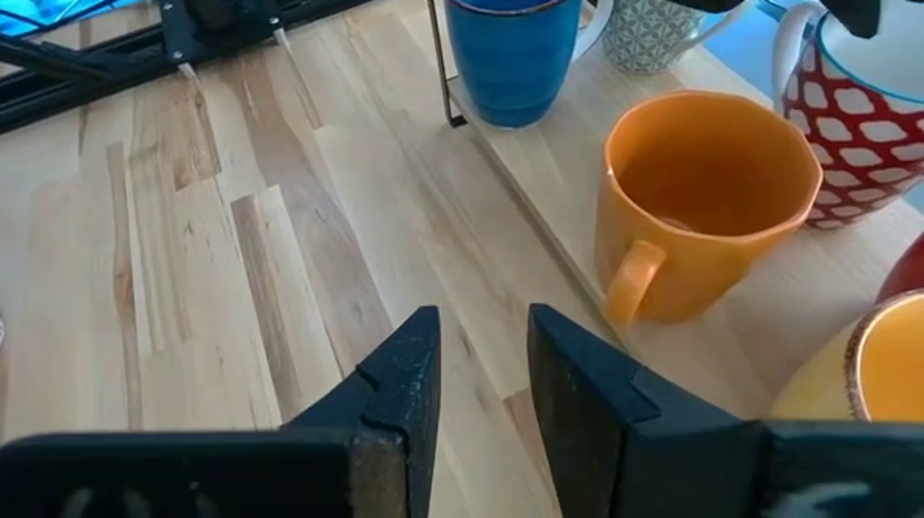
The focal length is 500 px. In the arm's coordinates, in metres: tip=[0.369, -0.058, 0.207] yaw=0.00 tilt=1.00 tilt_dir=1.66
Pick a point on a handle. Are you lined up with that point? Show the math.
Handle: at (643, 260)
Spot straight below the gripper: (511, 497)
Error right in the image ≈ 0.064 m
Error up in the image ≈ 0.068 m
Image right, in the arm's axes = (cos(yaw), sin(yaw)) = (cos(0.00), sin(0.00)) = (1.000, 0.000)
Image up, in the arm's axes = (-sin(yaw), cos(yaw)) = (0.000, 1.000)
Move = error right × image right + error up × image up = 0.064 × (1.000, 0.000) + 0.068 × (0.000, 1.000) = (0.064, 0.068) m
Goal = tip + move = (0.369, -0.058) + (0.064, 0.068) = (0.433, 0.010) m
Distance to move = √(0.064² + 0.068²) = 0.093 m
Lined up (within 0.02 m)? 0.093 ≥ 0.02, so no
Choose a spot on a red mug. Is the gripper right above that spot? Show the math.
Red mug: at (847, 78)
Spot straight below the gripper: (511, 497)
Error right in the image ≈ 0.163 m
Error up in the image ≈ 0.139 m
Image right, in the arm's axes = (cos(yaw), sin(yaw)) = (cos(0.00), sin(0.00)) = (1.000, 0.000)
Image up, in the arm's axes = (-sin(yaw), cos(yaw)) = (0.000, 1.000)
Move = error right × image right + error up × image up = 0.163 × (1.000, 0.000) + 0.139 × (0.000, 1.000) = (0.163, 0.139) m
Goal = tip + move = (0.369, -0.058) + (0.163, 0.139) = (0.532, 0.081) m
Distance to move = √(0.163² + 0.139²) = 0.214 m
Lined up (within 0.02 m)? 0.214 ≥ 0.02, so no
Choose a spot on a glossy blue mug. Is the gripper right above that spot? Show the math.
Glossy blue mug: at (519, 39)
Spot straight below the gripper: (511, 497)
Error right in the image ≈ 0.027 m
Error up in the image ≈ 0.222 m
Image right, in the arm's axes = (cos(yaw), sin(yaw)) = (cos(0.00), sin(0.00)) = (1.000, 0.000)
Image up, in the arm's axes = (-sin(yaw), cos(yaw)) = (0.000, 1.000)
Move = error right × image right + error up × image up = 0.027 × (1.000, 0.000) + 0.222 × (0.000, 1.000) = (0.027, 0.222) m
Goal = tip + move = (0.369, -0.058) + (0.027, 0.222) = (0.396, 0.164) m
Distance to move = √(0.027² + 0.222²) = 0.224 m
Lined up (within 0.02 m)? 0.224 ≥ 0.02, so no
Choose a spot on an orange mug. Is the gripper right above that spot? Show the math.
Orange mug: at (712, 169)
Spot straight below the gripper: (511, 497)
Error right in the image ≈ 0.119 m
Error up in the image ≈ 0.135 m
Image right, in the arm's axes = (cos(yaw), sin(yaw)) = (cos(0.00), sin(0.00)) = (1.000, 0.000)
Image up, in the arm's axes = (-sin(yaw), cos(yaw)) = (0.000, 1.000)
Move = error right × image right + error up × image up = 0.119 × (1.000, 0.000) + 0.135 × (0.000, 1.000) = (0.119, 0.135) m
Goal = tip + move = (0.369, -0.058) + (0.119, 0.135) = (0.488, 0.077) m
Distance to move = √(0.119² + 0.135²) = 0.180 m
Lined up (within 0.02 m)? 0.180 ≥ 0.02, so no
